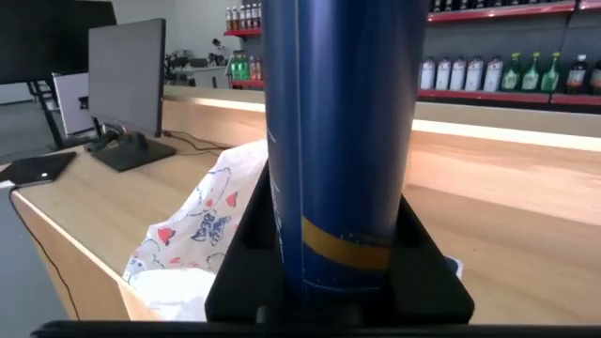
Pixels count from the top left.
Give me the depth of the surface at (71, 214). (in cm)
Roughly 61.9 centimetres.
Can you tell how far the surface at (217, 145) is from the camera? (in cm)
The surface at (217, 145) sits about 97.6 centimetres away.
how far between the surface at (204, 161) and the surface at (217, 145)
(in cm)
That's roughly 12.8 centimetres.
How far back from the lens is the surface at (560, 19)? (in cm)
That's 167.7 centimetres.
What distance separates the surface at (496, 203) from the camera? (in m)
It's 0.589 metres away.
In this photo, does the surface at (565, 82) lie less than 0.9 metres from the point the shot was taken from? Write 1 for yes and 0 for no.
0
